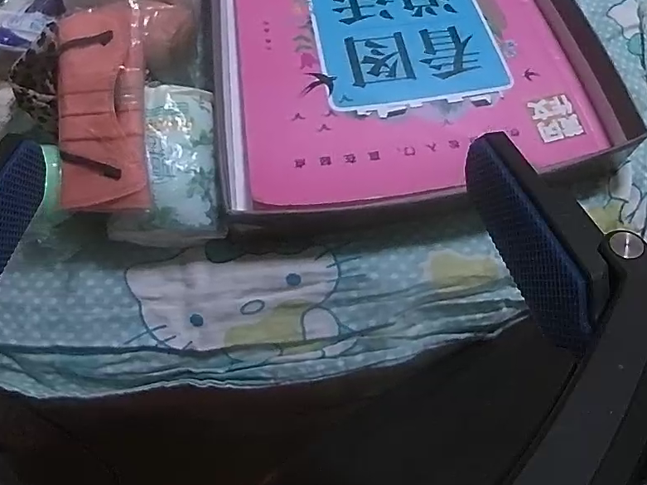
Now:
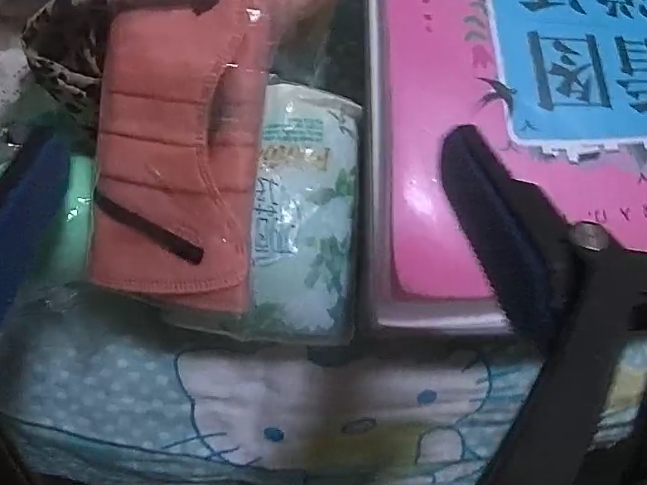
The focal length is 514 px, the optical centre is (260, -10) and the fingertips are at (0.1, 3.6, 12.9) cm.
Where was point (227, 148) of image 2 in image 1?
[126, 112]
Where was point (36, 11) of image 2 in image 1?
[15, 61]
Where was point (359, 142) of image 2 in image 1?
[214, 114]
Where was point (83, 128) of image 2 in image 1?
[48, 133]
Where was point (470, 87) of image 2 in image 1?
[299, 80]
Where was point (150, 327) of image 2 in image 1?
[104, 250]
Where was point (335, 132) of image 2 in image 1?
[197, 109]
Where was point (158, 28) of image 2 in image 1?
[83, 56]
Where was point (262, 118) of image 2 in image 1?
[142, 94]
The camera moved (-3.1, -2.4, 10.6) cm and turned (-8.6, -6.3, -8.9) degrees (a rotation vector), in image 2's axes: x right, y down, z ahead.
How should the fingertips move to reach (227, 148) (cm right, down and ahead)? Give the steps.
In image 1: (126, 112)
Lens distortion: small
Corrected for the turn = (126, 112) rotated by (8.6, 6.3, 8.9) degrees = (176, 14)
Shift in y = 14 - 148 = -134 px
Pixels from centre = 14 - (-10) = 24 px
Depth = (focal length · move down - pixels from centre · move ahead) / shift = (514 · (-2.4) - 24 · 10.6) / (-134) = (-1233.6 - 254.4) / (-134) = -1488 / (-134) = 11.1 cm
Right of the camera = (x - centre x) · depth / focal length = (227 - 260) · 11.1 / 514 = -0.7 cm
Down from the camera = (y - centre y) · depth / focal length = (148 - (-10)) · 11.1 / 514 = 3.4 cm
Offset = (right, down, depth) - fingertips = (-0.7, 3.4, 11.1) - (0.1, 3.6, 12.9) = (-0.8, -0.2, -1.8) cm
Would closing now pinch that exact spot? yes
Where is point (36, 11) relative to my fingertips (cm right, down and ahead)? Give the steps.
In image 1: (15, 61)
Lens distortion: too large to triangulate
Depth by eye ≈ 15.1 cm
Right of the camera ≈ -7.1 cm
Down from the camera ≈ 0.6 cm
Offset = (right, down, depth) - fingertips = (-7.1, 0.6, 15.1) - (0.1, 3.6, 12.9) = (-7.2, -3.0, 2.2) cm
Would closing now pinch that exact spot? no
